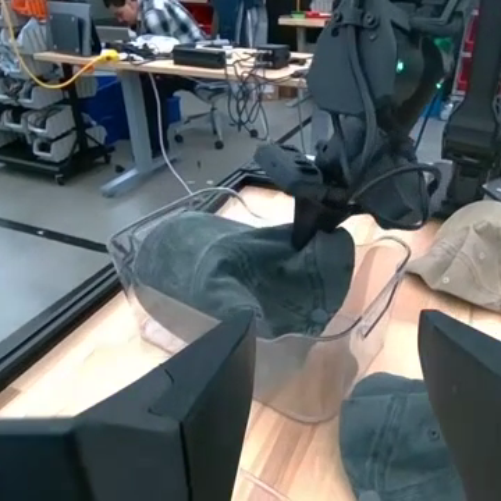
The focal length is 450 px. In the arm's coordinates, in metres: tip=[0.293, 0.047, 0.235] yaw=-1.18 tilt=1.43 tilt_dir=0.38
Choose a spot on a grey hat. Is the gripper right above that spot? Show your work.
Grey hat: at (395, 457)
Going straight down, the gripper lands: below the image
Offset right in the image ≈ 0.069 m
Offset up in the image ≈ 0.130 m
Image right, in the arm's axes = (cos(yaw), sin(yaw)) = (cos(-1.18), sin(-1.18)) = (0.381, -0.925)
Image up, in the arm's axes = (-sin(yaw), cos(yaw)) = (0.925, 0.381)
Move = offset right × image right + offset up × image up = 0.069 × (0.381, -0.925) + 0.130 × (0.925, 0.381) = (0.147, -0.014) m
New position = tip + move = (0.293, 0.047) + (0.147, -0.014) = (0.440, 0.033) m
Distance to move = √(0.147² + (-0.014)²) = 0.148 m
Lined up (within 0.02 m)? 0.148 ≥ 0.02, so no
